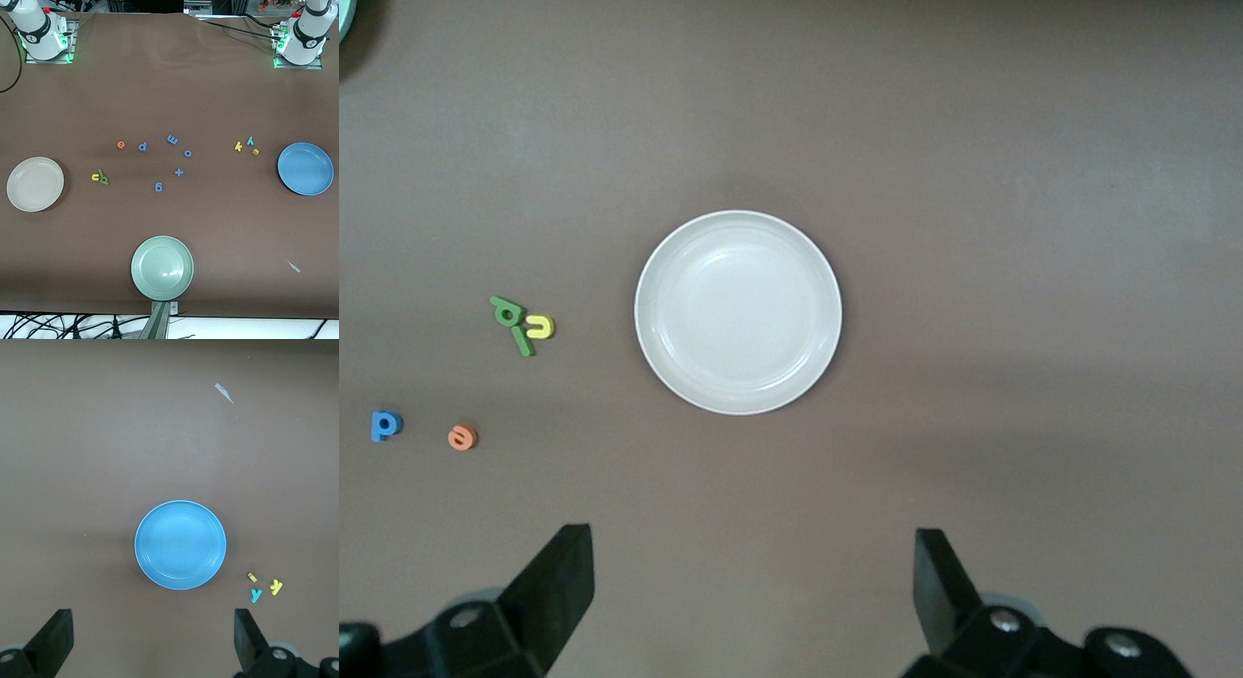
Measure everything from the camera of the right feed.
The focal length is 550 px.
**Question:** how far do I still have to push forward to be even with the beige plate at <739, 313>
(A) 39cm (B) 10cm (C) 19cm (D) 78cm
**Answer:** (A) 39cm

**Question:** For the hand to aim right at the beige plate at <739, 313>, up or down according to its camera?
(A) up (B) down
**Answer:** (A) up

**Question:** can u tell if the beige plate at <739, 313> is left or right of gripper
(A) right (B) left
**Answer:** (B) left

